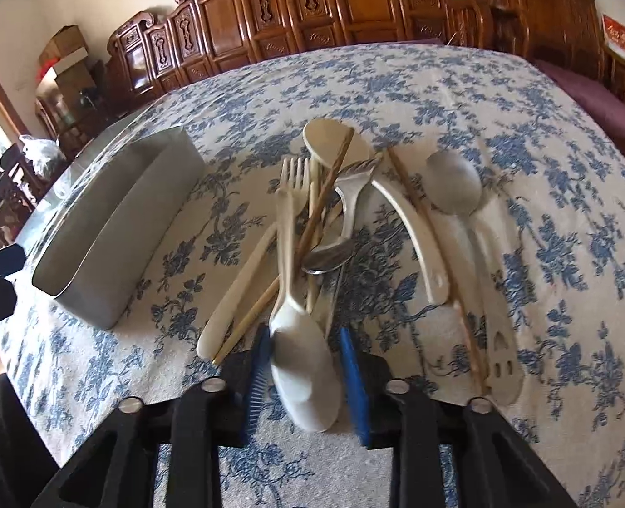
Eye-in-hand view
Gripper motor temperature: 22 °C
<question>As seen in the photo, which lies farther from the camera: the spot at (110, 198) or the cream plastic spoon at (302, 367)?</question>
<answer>The spot at (110, 198)</answer>
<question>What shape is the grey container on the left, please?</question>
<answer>The grey container is a long, roughly rectangular open box.</answer>
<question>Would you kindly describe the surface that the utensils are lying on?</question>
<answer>The utensils are lying on a table covered with a pale cloth that has a blue floral pattern.</answer>
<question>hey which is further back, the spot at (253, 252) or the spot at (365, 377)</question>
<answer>The spot at (253, 252)</answer>
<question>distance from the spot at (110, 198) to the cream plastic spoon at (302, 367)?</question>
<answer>0.303m</answer>
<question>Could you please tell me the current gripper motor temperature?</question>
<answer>The gripper motor temperature is 22 °C.</answer>
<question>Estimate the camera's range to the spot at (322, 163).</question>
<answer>0.196m</answer>
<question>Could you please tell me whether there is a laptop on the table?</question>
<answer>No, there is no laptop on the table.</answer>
